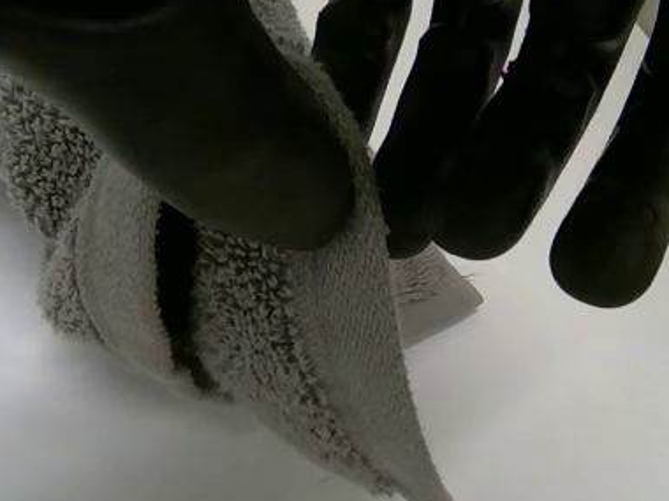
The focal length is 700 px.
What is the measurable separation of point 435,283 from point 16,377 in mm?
206

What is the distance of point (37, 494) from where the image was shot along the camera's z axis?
0.249m

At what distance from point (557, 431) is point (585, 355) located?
0.190ft

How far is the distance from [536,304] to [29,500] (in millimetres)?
278

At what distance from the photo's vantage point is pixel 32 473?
0.252 m

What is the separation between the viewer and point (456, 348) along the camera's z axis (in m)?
0.359

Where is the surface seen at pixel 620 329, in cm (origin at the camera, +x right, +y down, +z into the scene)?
(17.7, 4.9, 41.6)

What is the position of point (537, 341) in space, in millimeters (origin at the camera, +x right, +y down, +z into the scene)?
(115, 52, 382)

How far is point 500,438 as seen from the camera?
0.337 m

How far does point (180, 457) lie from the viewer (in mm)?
273

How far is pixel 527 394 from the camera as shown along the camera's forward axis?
0.360 m

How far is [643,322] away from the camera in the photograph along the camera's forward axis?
430 millimetres

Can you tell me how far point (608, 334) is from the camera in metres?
0.408

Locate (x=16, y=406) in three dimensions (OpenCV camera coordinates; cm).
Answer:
(-11.9, 5.9, 26.3)

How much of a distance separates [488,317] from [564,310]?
0.058 meters

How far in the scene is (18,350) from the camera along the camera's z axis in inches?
10.78

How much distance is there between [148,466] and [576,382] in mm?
235
